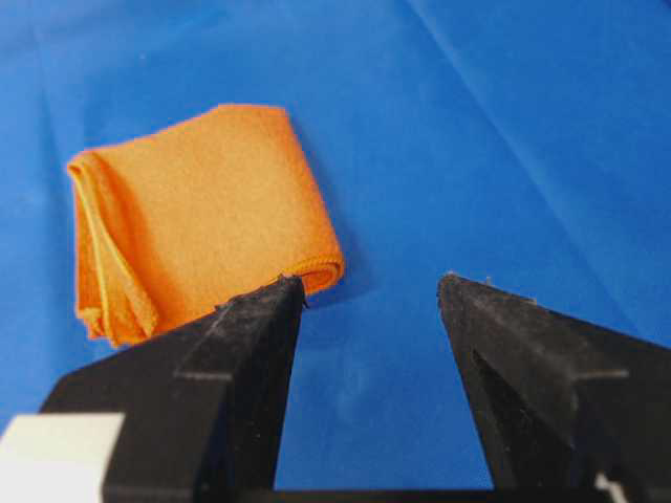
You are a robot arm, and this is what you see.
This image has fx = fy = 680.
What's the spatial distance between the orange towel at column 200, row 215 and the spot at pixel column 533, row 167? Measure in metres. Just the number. 0.19
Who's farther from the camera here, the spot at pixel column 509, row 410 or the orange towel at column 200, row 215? orange towel at column 200, row 215
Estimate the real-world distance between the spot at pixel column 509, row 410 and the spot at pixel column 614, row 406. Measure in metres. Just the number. 0.05
